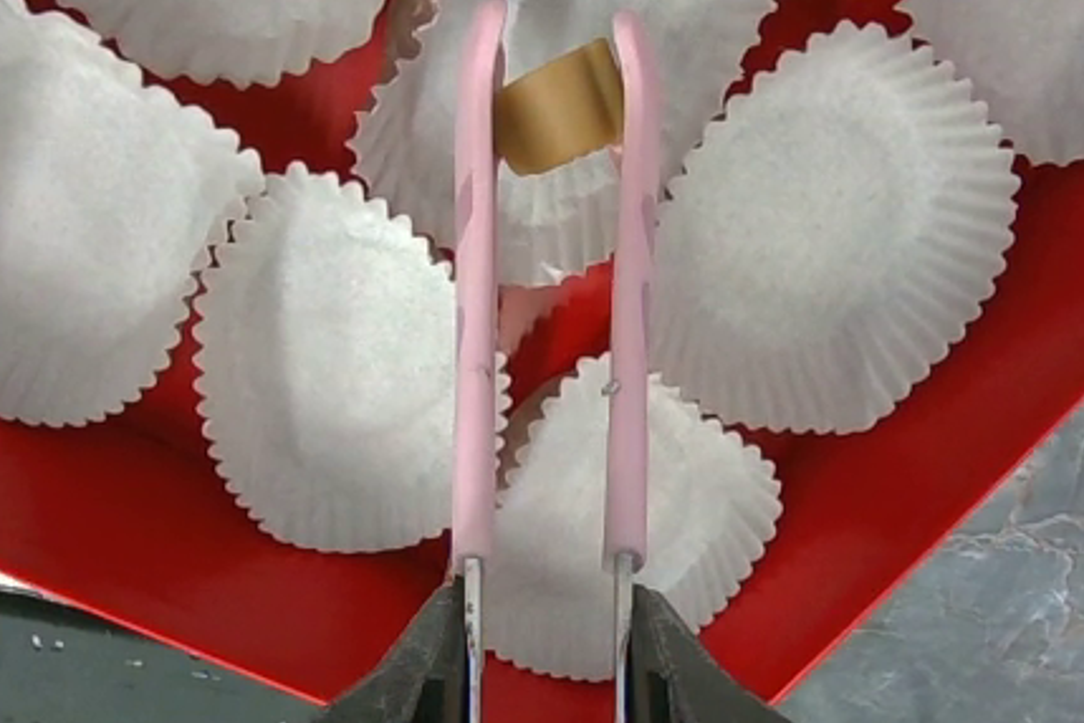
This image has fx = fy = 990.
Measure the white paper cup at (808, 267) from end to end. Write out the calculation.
Physical span ≈ 8.0 cm
Opposite edges: (703, 408), (953, 75)
Apparent span = √((953 - 703)² + (408 - 75)²) = 416 px
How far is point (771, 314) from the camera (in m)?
0.22
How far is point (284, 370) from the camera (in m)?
0.22
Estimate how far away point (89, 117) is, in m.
0.19
